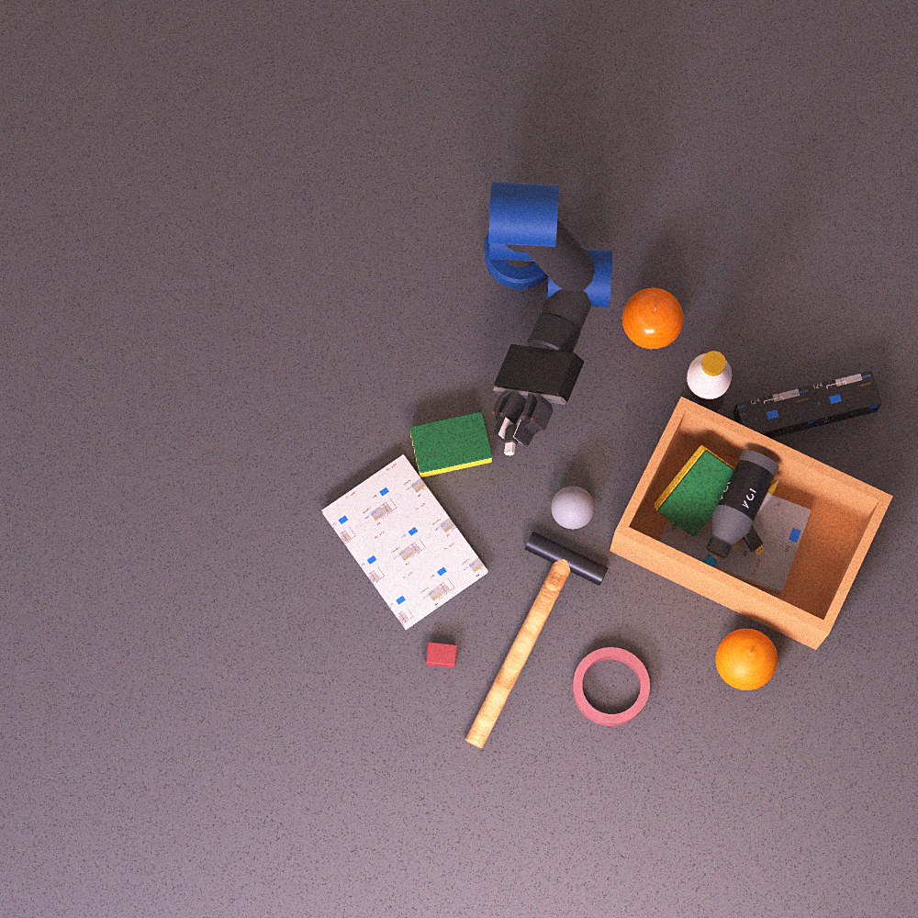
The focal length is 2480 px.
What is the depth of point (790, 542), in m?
3.26
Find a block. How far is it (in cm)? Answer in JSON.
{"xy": [442, 654], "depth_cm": 323.2}
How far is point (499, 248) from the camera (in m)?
3.27
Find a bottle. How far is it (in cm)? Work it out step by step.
Position in the image: (741, 500)
Endpoints: (715, 554), (763, 454)
Apparent size = √((763 - 715)² + (554 - 454)²) = 111 px
Actual size ≈ 14.5 cm
Distance = focal length · actual size / apparent size = 2480 · 14.5 / 111 = 324.0 cm
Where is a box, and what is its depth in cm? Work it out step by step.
Position in the image: (810, 406)
Endpoints: (740, 424), (876, 390)
Apparent size = √((876 - 740)² + (424 - 390)²) = 140 px
Actual size ≈ 18.8 cm
Distance = focal length · actual size / apparent size = 2480 · 18.8 / 140 = 333.0 cm
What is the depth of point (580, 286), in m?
3.24
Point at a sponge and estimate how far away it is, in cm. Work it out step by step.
Position in the image: (695, 491)
Endpoints: (673, 521), (722, 460)
Apparent size = √((722 - 673)² + (521 - 460)²) = 78 px
Actual size ≈ 10.3 cm
Distance = focal length · actual size / apparent size = 2480 · 10.3 / 78 = 327.5 cm
